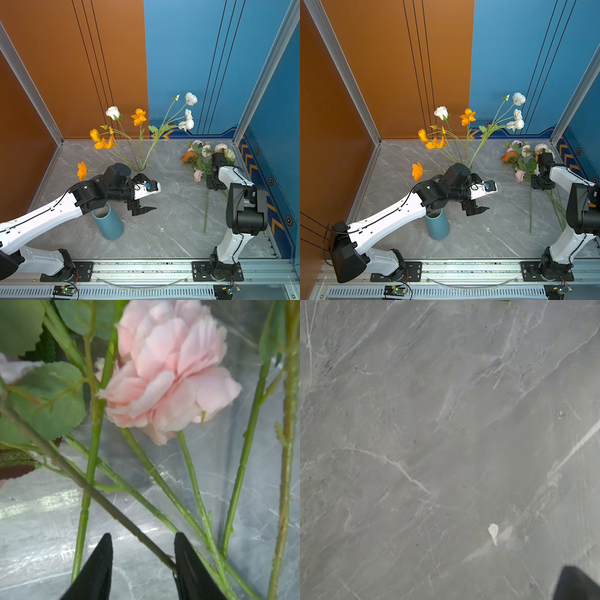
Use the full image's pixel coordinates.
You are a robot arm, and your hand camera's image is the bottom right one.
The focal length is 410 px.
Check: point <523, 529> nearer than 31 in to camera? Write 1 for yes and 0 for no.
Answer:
1
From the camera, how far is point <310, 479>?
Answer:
0.362 m
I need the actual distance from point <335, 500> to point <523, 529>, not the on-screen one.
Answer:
0.150 m
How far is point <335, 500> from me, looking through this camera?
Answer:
0.358 m
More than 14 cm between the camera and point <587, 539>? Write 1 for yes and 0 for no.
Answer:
1
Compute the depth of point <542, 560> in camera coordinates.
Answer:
0.343 m
